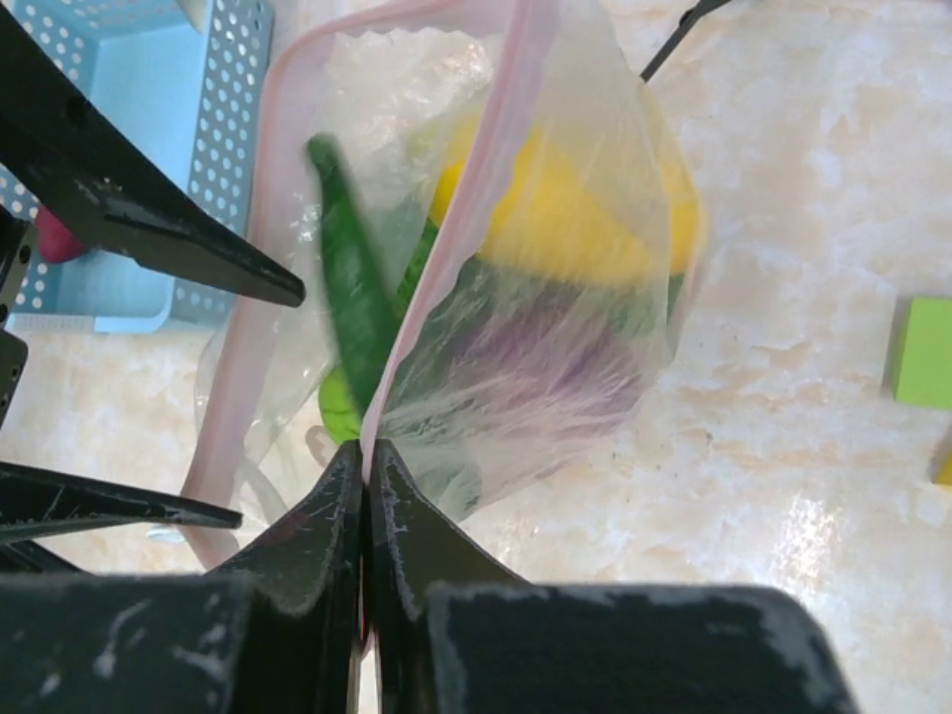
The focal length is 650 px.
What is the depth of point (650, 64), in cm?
38.7
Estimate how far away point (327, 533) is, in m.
0.091
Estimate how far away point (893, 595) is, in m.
0.320
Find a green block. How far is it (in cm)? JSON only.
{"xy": [930, 363], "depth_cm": 31.3}
